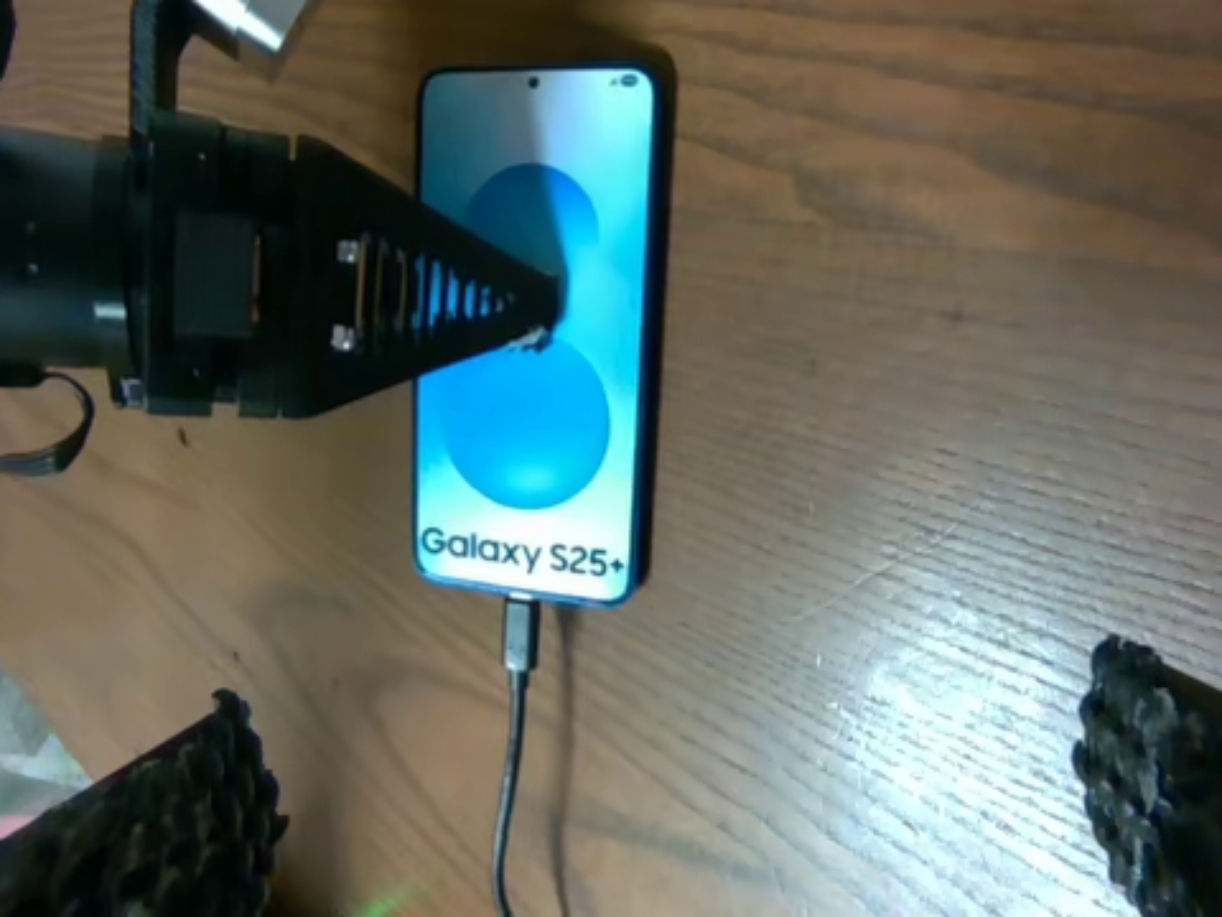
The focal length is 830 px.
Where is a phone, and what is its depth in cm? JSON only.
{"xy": [543, 138], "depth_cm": 24.8}
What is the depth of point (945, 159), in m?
0.190
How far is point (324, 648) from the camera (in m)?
0.380
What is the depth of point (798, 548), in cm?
22.4
